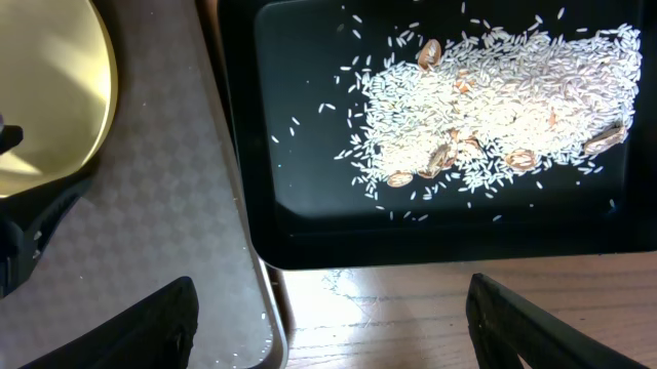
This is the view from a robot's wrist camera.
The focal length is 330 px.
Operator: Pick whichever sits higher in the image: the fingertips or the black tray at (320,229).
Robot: the black tray at (320,229)
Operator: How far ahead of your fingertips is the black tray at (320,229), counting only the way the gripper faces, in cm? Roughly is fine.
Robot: 15
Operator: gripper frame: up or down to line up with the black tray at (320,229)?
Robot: down
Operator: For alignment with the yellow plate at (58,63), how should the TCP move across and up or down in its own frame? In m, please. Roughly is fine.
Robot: 0.20 to the left and 0.05 up
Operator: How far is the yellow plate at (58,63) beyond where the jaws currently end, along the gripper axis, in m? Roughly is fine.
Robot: 0.18
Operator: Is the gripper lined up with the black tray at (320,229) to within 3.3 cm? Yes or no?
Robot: no
